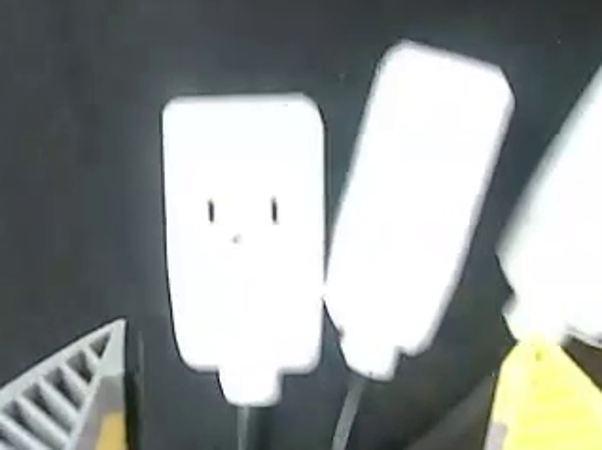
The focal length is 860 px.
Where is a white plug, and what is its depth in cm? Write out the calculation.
Position in the image: (241, 154)
Opposite edges: (242, 98), (247, 404)
Span in pixels = sqrt((247 - 242)^2 + (404 - 98)^2) = 306 px
True span ≈ 6.1 cm
Distance = focal length * true span / span in pixels = 860 * 6.1 / 306 = 17.1 cm
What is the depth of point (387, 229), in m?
0.153
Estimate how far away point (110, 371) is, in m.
0.114
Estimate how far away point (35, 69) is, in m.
0.187
